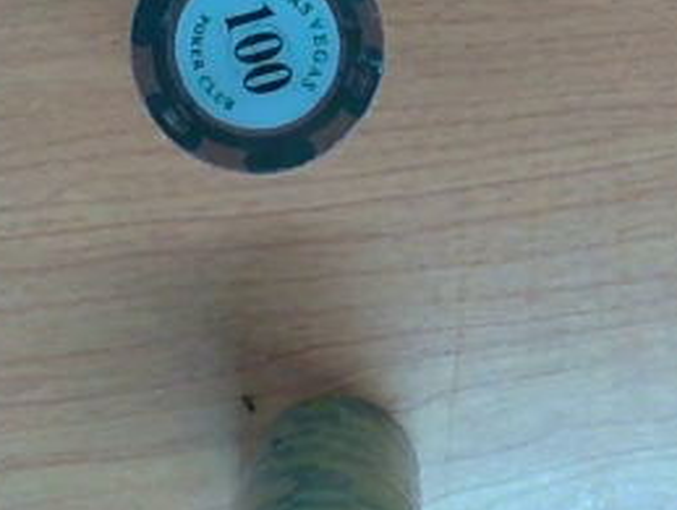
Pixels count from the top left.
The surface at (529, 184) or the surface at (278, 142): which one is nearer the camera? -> surface at (278, 142)
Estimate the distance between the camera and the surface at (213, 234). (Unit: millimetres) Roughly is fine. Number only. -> 231
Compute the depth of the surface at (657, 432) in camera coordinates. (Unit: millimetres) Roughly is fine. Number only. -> 240
